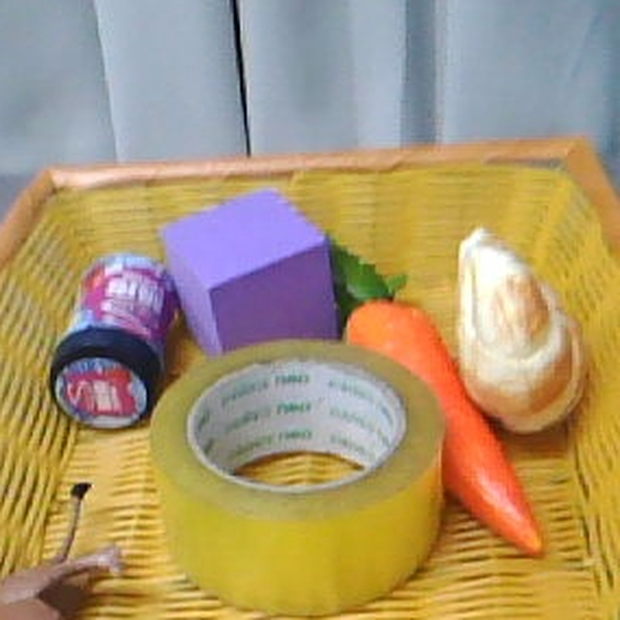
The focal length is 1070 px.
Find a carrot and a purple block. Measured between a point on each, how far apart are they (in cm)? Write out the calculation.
Carrot: at (394, 328), depth ~ 46.4 cm
Purple block: at (249, 258), depth ~ 47.4 cm
Offset across the image ~ 7.0 cm
Depth offset = 47.4 - 46.4 = 1.0 cm
Straight-line distance = sqrt(offset across the image**2 + depth offset**2) = sqrt(7.0**2 + 1.0**2) = 7.1 cm
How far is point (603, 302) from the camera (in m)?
0.45
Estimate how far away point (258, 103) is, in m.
0.68
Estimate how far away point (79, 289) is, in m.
0.50
